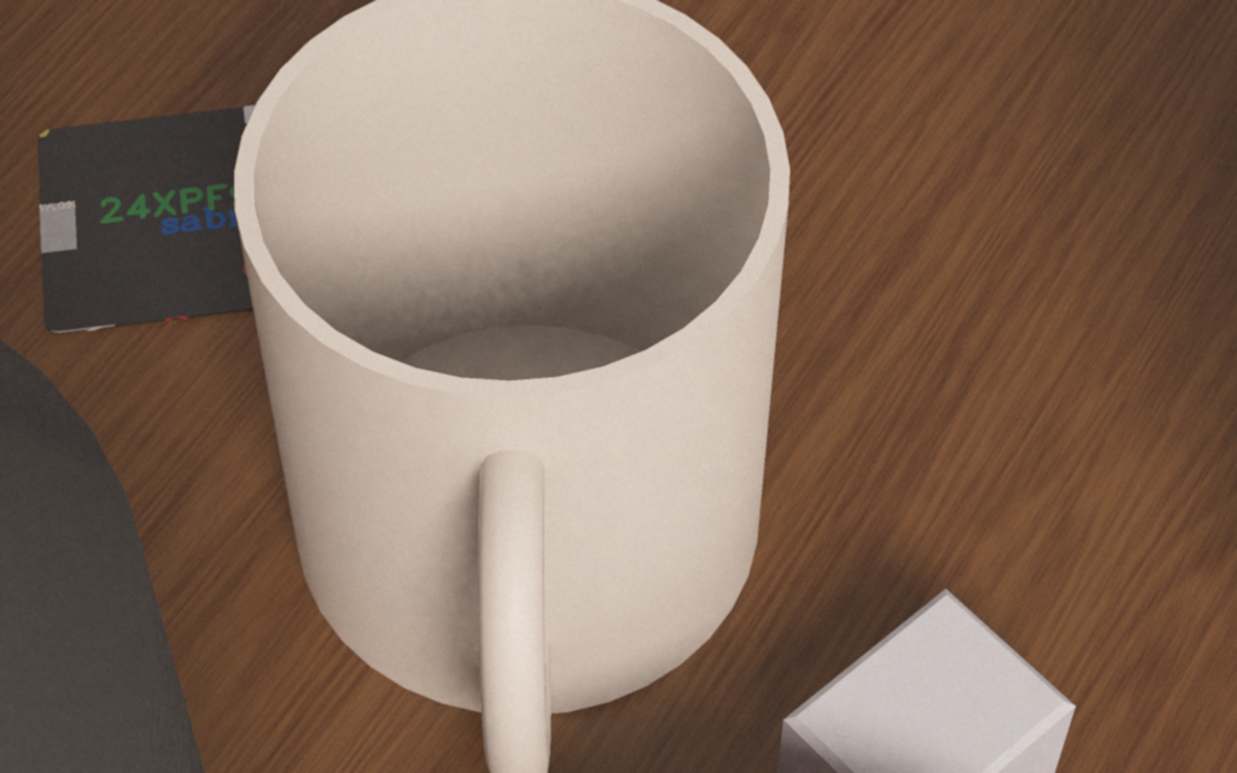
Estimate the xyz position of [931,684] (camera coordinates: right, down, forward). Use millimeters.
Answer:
(53, 50, 433)

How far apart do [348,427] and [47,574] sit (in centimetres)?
20.8

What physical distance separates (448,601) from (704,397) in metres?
0.062

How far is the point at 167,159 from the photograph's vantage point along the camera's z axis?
535 mm

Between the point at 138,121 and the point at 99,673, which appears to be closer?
the point at 99,673

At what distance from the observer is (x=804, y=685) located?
0.465m

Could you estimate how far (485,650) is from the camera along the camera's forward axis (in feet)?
1.256

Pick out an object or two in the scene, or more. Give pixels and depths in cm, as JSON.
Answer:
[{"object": "mug", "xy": [518, 265], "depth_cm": 49.1}]

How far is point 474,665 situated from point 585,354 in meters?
0.080

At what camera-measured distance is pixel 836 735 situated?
16.83 inches

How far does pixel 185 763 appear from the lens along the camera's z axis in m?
0.217

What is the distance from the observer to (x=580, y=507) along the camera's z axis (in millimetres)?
407

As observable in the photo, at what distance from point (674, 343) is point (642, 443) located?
0.83 inches

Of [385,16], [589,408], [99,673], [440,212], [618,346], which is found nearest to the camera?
[99,673]

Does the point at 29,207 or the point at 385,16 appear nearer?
the point at 385,16

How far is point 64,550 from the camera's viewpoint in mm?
196

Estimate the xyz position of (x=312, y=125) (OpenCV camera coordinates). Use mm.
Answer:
(-51, -44, 430)

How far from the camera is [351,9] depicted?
562 mm
